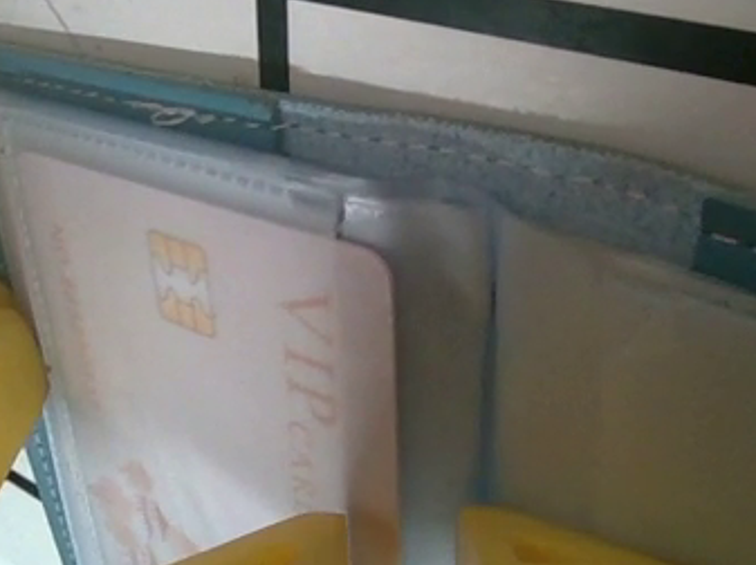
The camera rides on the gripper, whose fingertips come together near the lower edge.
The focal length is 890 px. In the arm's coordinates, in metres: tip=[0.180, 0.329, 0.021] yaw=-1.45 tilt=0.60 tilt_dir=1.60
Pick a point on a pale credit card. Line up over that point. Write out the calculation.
Pale credit card: pixel (216, 341)
Spot straight below the gripper: (403, 554)
Error right in the picture ≈ -0.024 m
Error up in the picture ≈ 0.018 m
Picture right, in the arm's axes = (cos(yaw), sin(yaw)) = (cos(-1.45), sin(-1.45)) = (0.121, -0.993)
Picture up, in the arm's axes = (-sin(yaw), cos(yaw)) = (0.993, 0.121)
Move = error right · picture right + error up · picture up = -0.024 · (0.121, -0.993) + 0.018 · (0.993, 0.121) = (0.015, 0.026) m
Goal = tip + move = (0.180, 0.329) + (0.015, 0.026) = (0.195, 0.355) m
Length of the move = √(0.015² + 0.026²) = 0.030 m
Already lined up (within 0.02 m)? 0.030 ≥ 0.02, so no
